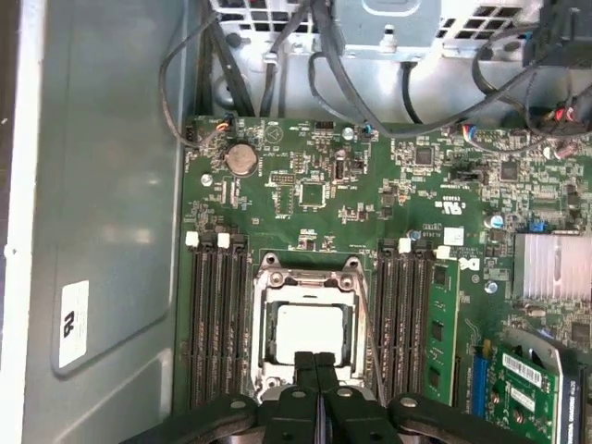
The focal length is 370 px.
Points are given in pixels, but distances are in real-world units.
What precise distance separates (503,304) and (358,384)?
11.1 centimetres

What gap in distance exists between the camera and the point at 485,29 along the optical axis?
24.0 centimetres

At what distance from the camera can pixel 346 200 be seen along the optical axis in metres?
0.248

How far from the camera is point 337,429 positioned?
99 mm

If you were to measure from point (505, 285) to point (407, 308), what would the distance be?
0.226ft

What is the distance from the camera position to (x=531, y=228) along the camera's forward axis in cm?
24.4

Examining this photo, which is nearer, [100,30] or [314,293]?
[100,30]

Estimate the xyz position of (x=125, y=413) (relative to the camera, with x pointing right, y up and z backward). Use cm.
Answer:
(-8.9, -9.9, -19.2)

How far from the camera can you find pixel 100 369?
0.162 meters

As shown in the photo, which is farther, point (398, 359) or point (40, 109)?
point (398, 359)

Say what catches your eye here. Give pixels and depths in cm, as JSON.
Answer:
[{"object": "green board", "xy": [314, 185], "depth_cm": 24.9}, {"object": "cpu cover", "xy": [261, 319], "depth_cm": 24.7}]

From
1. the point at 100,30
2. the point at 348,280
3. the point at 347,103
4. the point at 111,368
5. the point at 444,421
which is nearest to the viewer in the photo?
the point at 444,421

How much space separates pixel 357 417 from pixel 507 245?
0.198 metres

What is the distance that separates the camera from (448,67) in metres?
0.262

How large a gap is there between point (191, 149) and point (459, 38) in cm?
19.9

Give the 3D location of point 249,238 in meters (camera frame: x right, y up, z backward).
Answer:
(-0.030, -0.008, -0.249)

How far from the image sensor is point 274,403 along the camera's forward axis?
0.369ft

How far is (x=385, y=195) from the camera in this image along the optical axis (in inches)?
9.66
